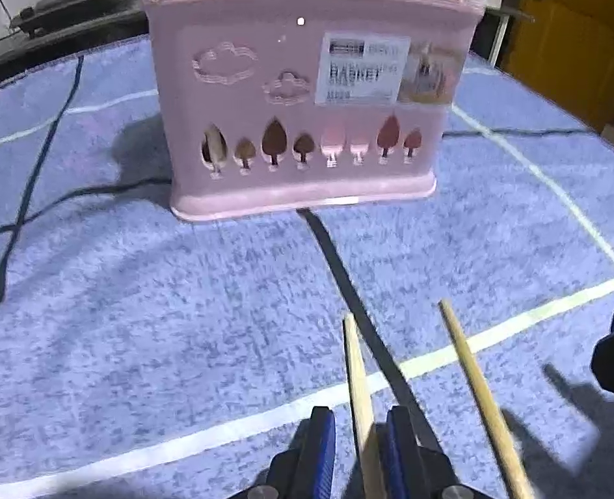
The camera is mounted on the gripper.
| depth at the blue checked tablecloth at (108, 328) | 5.7 inches |
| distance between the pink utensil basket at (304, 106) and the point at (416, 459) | 5.7 inches |
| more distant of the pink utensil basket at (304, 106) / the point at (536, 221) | the point at (536, 221) |
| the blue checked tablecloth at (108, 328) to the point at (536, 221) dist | 8.9 inches |
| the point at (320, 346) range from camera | 5.7 inches |
